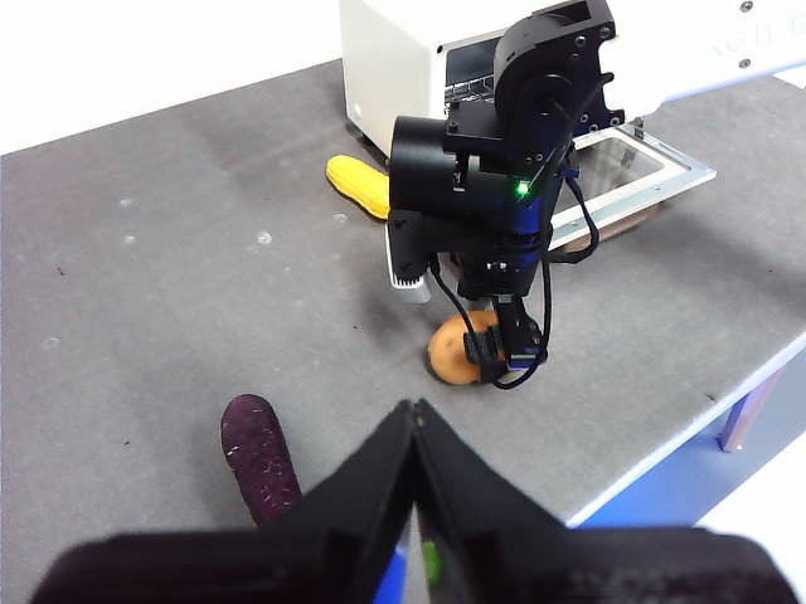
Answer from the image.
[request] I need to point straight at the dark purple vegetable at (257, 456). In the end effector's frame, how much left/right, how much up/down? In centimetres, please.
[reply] Left by 12 centimetres, then down by 18 centimetres.
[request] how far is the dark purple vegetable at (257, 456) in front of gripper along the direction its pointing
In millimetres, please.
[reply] Approximately 252 millimetres.
